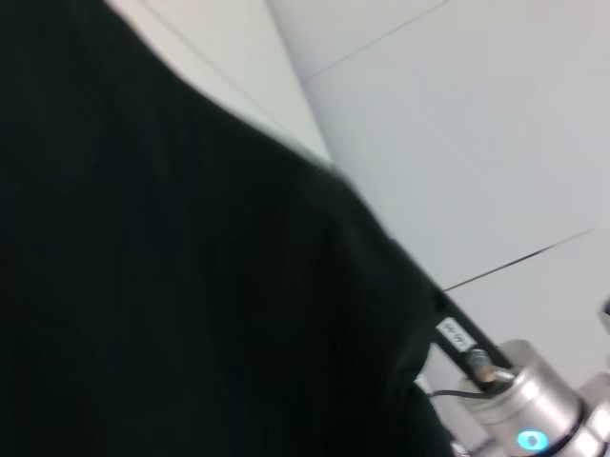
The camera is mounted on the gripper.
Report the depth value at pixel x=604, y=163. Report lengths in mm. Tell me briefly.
It's 655 mm away.
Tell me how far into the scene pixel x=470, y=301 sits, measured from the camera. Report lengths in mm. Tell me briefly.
Its depth is about 685 mm.
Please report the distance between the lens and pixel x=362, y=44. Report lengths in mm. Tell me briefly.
It's about 778 mm away.
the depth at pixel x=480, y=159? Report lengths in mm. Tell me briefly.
Roughly 703 mm from the viewpoint.
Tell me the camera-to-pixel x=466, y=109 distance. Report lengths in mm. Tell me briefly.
Roughly 718 mm from the viewpoint.
